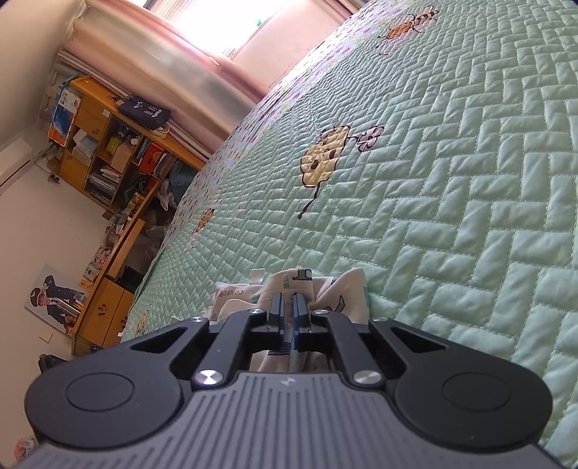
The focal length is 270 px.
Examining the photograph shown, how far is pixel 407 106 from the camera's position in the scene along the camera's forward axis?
0.683 feet

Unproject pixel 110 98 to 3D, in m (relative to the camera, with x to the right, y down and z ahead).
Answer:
(-1.480, -1.134, 1.652)

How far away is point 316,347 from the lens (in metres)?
0.091

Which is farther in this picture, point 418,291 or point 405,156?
point 405,156

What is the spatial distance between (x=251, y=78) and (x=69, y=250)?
200.2 cm

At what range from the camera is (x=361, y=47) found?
0.453 meters

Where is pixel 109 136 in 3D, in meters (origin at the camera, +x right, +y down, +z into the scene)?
(-1.563, -0.856, 1.847)

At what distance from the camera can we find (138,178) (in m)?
2.047

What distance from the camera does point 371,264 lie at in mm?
152

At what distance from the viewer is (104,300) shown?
1255 millimetres

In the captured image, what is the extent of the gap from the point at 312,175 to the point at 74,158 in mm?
2580

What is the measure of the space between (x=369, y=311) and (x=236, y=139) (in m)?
1.051

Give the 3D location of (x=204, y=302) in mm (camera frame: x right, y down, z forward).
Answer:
(-109, 85, 326)

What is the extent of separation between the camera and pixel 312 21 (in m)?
1.624

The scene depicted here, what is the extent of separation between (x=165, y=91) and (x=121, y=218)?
112.6cm

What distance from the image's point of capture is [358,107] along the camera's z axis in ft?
0.960

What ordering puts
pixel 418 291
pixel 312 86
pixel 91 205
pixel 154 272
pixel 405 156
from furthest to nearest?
pixel 91 205 → pixel 154 272 → pixel 312 86 → pixel 405 156 → pixel 418 291

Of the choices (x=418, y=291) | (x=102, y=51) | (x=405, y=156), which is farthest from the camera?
(x=102, y=51)

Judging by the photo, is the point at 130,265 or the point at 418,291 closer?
the point at 418,291

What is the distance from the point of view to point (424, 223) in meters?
0.137

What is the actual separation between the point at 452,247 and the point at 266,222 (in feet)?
0.729

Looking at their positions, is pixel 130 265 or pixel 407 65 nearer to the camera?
pixel 407 65

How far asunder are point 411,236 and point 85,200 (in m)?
2.772
